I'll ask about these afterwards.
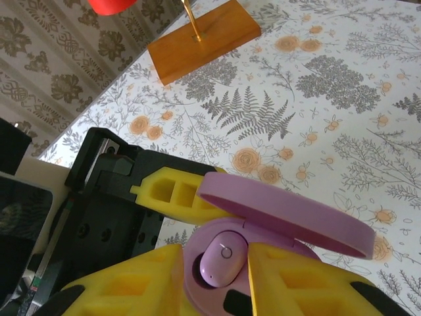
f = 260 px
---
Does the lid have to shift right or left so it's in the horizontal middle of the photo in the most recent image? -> left
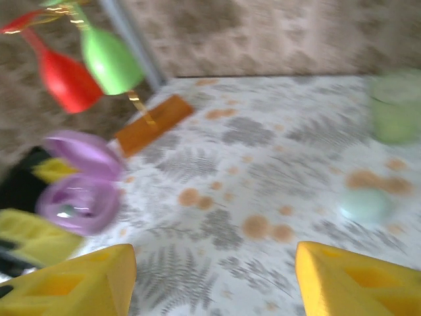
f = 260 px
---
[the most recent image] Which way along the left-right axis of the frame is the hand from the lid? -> right
